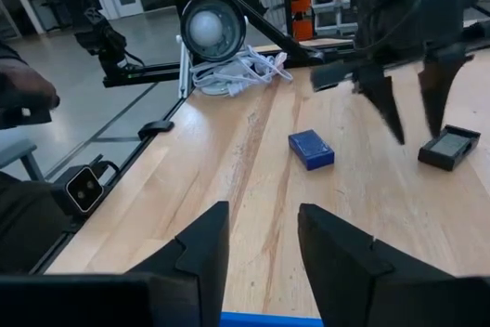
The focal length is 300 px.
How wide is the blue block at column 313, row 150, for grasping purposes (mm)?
35 mm
